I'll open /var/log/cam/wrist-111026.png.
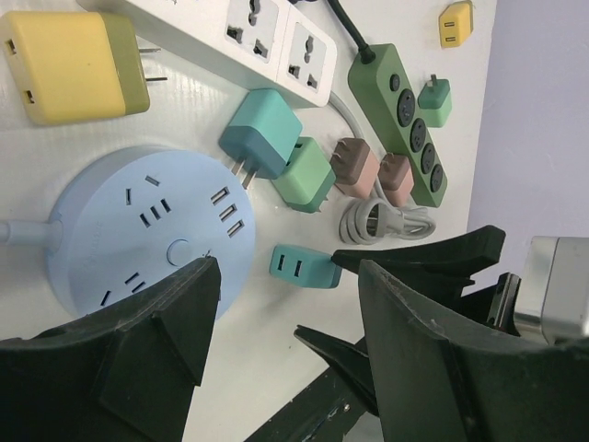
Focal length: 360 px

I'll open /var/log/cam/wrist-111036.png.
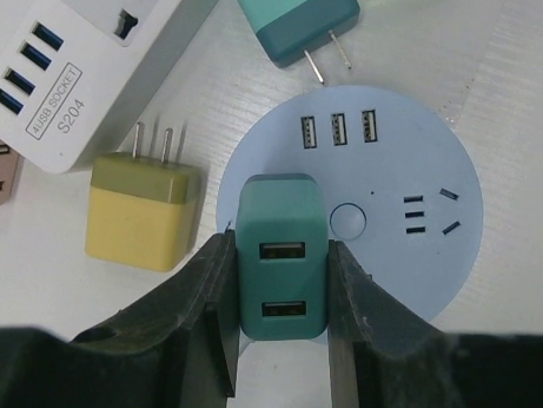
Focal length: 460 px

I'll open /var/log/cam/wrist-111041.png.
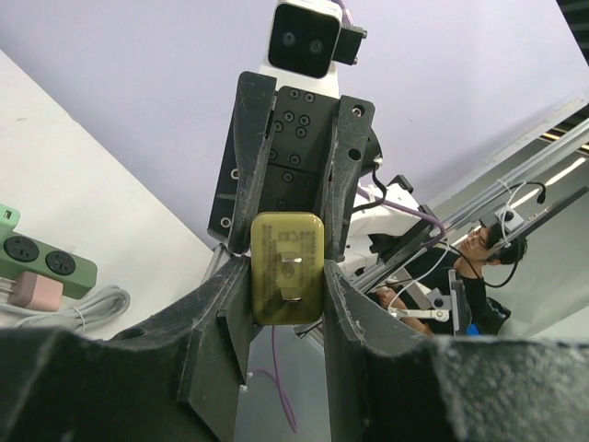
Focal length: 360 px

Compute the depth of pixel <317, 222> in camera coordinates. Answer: approximately 126 mm
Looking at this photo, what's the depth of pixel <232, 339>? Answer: approximately 104 mm
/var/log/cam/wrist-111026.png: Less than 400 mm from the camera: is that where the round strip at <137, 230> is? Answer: yep
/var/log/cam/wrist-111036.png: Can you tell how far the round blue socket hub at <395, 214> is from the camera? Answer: approximately 181 mm
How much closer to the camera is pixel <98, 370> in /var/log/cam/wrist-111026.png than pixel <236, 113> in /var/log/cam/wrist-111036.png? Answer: 149 mm
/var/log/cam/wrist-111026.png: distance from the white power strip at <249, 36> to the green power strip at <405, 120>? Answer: approximately 207 mm
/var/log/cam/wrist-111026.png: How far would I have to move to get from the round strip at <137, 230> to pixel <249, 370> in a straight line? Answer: approximately 175 mm
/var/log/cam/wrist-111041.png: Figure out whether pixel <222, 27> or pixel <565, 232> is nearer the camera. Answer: pixel <222, 27>
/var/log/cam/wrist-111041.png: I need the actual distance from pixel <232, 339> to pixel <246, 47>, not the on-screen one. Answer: approximately 707 mm
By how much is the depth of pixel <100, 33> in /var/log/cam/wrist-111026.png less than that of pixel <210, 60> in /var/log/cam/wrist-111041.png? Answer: 560 mm
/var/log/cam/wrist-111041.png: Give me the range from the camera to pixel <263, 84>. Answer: approximately 208 mm
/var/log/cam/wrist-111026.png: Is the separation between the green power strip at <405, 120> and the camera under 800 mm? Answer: yep
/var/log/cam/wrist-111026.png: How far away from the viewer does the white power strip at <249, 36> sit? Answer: approximately 195 mm
